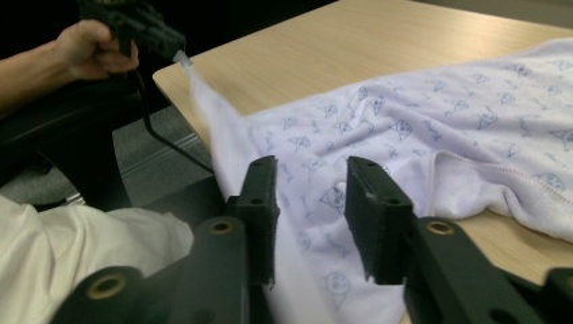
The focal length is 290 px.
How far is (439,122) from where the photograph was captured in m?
0.35

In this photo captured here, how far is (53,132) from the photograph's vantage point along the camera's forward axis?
41.3 centimetres

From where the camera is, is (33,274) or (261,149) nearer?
(33,274)

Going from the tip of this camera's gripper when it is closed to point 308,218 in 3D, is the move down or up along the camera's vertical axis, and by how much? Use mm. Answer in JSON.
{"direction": "down", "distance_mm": 48}

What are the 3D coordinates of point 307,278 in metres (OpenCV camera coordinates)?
(0.017, 0.093, 0.232)

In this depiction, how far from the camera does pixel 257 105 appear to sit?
45.6 cm

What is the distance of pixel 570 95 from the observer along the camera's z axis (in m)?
0.37

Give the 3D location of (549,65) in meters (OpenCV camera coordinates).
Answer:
(0.378, -0.138, 0.419)

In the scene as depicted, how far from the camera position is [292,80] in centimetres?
49.8

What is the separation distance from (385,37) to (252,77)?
27.2 centimetres

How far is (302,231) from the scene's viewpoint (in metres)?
0.27

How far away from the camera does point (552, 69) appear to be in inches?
16.18

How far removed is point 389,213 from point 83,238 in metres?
0.32

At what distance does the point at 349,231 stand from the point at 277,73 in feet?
1.13

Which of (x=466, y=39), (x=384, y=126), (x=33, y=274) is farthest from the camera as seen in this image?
(x=466, y=39)

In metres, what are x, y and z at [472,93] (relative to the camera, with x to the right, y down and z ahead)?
(0.254, -0.092, 0.397)

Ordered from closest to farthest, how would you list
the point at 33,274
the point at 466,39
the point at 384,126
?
the point at 33,274 < the point at 384,126 < the point at 466,39

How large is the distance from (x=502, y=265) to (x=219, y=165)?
11.47 inches

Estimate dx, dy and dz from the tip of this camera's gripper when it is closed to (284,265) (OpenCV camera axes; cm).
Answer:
(-1.0, 7.7, 12.3)

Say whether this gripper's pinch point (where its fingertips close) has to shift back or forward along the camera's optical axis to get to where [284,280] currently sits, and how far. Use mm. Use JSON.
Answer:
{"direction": "forward", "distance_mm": 114}

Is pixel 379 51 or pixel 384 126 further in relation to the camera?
pixel 379 51

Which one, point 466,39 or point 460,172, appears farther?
point 466,39

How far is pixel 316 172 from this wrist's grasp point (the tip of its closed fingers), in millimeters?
203

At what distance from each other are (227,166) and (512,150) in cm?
31.5

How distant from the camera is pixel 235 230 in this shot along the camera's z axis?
68mm

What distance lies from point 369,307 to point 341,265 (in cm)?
3.9

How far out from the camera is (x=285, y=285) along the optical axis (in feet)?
0.73
